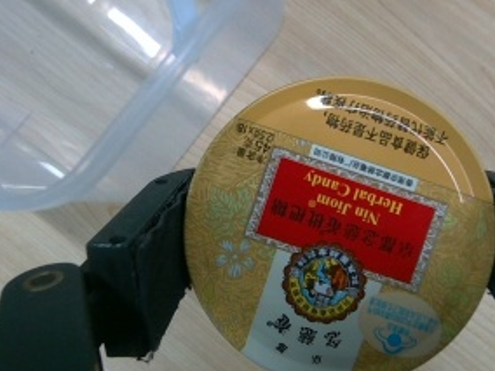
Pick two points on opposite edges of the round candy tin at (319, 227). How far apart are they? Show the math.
True size: about 6.5 cm
Opposite edges: (185, 227), (494, 227)
Size in pixels = 494 - 185 = 309 px
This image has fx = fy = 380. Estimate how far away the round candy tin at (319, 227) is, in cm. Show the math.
Depth = focal length * true size / size in pixels = 380 * 6.5 / 309 = 8.0 cm
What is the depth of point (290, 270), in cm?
7.9
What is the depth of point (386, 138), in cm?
7.8
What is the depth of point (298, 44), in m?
0.254
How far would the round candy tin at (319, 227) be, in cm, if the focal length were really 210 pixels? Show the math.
Depth = focal length * true size / size in pixels = 210 * 6.5 / 309 = 4.4 cm
